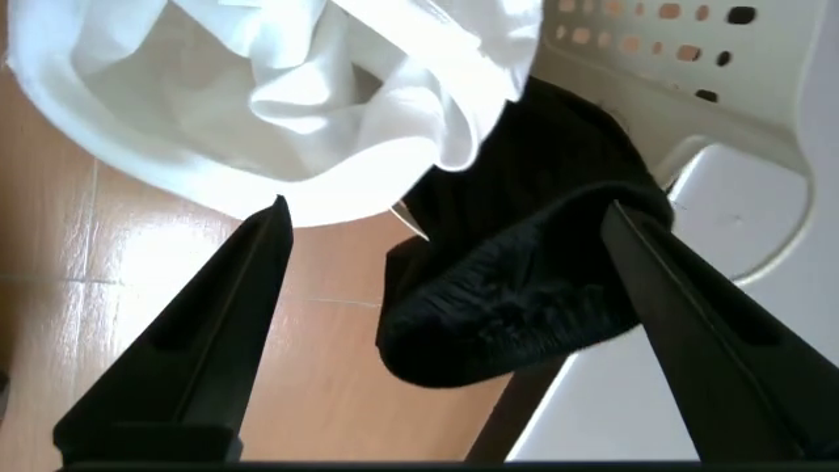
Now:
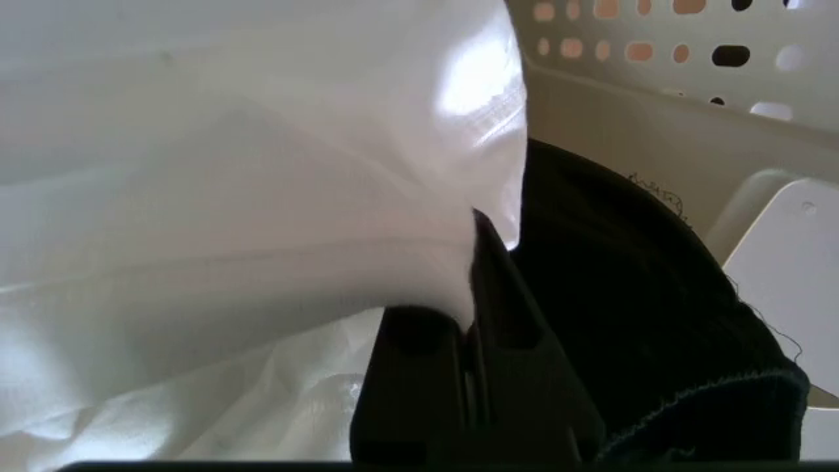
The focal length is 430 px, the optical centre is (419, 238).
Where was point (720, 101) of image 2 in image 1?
[676, 86]
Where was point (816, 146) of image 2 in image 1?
[728, 124]
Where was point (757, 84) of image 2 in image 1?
[701, 78]
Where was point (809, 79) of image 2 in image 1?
[733, 78]
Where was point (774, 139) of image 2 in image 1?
[703, 117]
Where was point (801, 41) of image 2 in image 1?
[733, 51]
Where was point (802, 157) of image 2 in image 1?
[718, 131]
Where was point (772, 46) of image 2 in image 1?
[716, 52]
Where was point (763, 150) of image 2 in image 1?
[695, 123]
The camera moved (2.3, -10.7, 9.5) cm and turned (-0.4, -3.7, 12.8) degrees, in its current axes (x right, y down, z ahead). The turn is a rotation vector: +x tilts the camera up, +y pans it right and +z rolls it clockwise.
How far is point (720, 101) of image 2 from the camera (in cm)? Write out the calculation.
Match in image 1: (676, 86)
Lens distortion: small
Corrected for the turn = (676, 86) rotated by (0.4, 3.7, -12.8) degrees = (673, 18)
Shift in y = 18 - 101 = -83 px
Pixels from centre = 18 - 238 = -220 px
Depth = (focal length · move down - pixels from centre · move ahead) / shift = (430 · (-10.7) - (-220) · 9.5) / (-83) = (-4601 - (-2090)) / (-83) = -2511 / (-83) = 30.3 cm
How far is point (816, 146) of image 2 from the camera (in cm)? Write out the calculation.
Match in image 1: (728, 124)
Lens distortion: small
Corrected for the turn = (728, 124) rotated by (0.4, 3.7, -12.8) degrees = (737, 43)
Shift in y = 43 - 146 = -103 px
Pixels from centre = 43 - 238 = -195 px
Depth = (focal length · move down - pixels from centre · move ahead) / shift = (430 · (-10.7) - (-195) · 9.5) / (-103) = (-4601 - (-1852.5)) / (-103) = -2748.5 / (-103) = 26.7 cm
